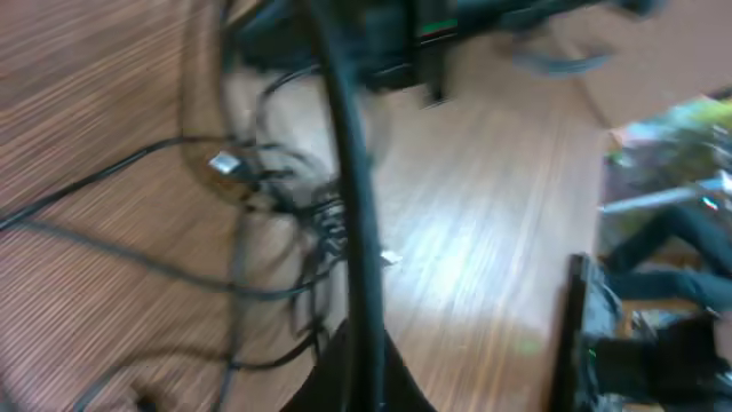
What is the distance between the camera and the spot at (x=588, y=109)? In m, please. No need to be exact.
Answer: 0.70 meters.
which one is more distant the spot at (x=213, y=29) or the wooden table at (x=480, y=263)
Answer: The wooden table at (x=480, y=263).
Between the small silver plug at (x=223, y=164) and the wooden table at (x=480, y=263), what's the distance? In m, please. No need to be exact.
Answer: 0.27 meters.
How far does the small silver plug at (x=223, y=164) lie from the point of view of this shot? In m, please. No need to be exact.
Answer: 0.24 meters.
Distance of the spot at (x=697, y=159) from the lens? In m, please. No need to be exact.
Answer: 1.82 meters.
what is distance of the spot at (x=286, y=321) to the camera
In m, please. No need to be exact.
Answer: 0.24 meters.
